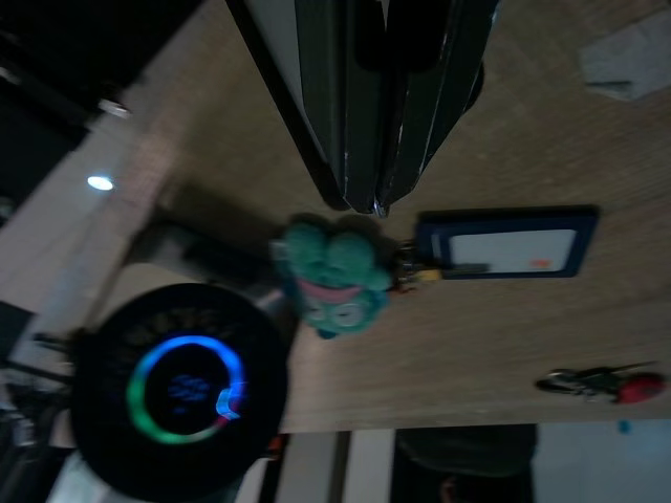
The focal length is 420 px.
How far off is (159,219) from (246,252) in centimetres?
6.4

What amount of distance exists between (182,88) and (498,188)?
6.60 inches

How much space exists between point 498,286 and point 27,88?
119.5 cm

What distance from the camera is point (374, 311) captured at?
30.6 centimetres

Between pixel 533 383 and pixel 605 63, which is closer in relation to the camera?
pixel 605 63

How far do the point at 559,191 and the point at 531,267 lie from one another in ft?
0.232

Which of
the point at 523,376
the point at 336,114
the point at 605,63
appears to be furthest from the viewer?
the point at 523,376

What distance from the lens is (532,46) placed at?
6.21 inches

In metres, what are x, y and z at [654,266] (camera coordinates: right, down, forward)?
(0.199, 0.007, 0.257)

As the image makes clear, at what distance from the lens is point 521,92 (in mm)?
175

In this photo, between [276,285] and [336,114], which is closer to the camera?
[336,114]

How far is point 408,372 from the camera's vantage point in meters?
0.507

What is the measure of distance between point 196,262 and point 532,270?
23.1 cm

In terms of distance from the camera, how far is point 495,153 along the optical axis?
0.204 m

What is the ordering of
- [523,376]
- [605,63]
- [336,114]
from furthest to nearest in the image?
[523,376]
[605,63]
[336,114]

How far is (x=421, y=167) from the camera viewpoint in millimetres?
83

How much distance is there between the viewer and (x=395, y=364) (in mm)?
486

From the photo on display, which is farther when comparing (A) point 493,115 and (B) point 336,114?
(A) point 493,115

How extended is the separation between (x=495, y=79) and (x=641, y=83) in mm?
55

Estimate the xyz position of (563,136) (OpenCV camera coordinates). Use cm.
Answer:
(10.5, -5.5, 19.0)

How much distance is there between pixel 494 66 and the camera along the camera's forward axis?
0.167 metres

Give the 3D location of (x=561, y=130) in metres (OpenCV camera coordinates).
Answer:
(0.102, -0.057, 0.188)

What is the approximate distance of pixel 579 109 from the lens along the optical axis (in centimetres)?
17.7
